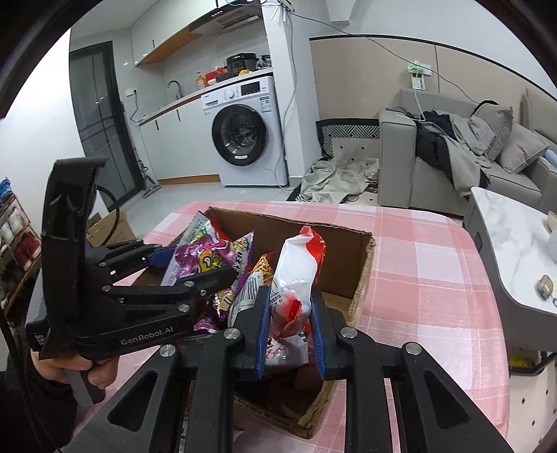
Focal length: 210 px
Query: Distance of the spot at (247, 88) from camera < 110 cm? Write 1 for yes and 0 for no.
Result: 0
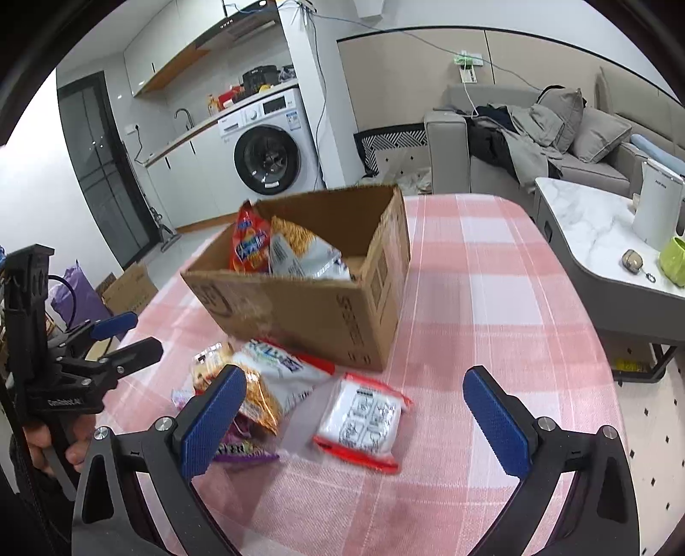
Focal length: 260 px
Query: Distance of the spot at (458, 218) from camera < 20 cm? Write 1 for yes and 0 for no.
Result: 0
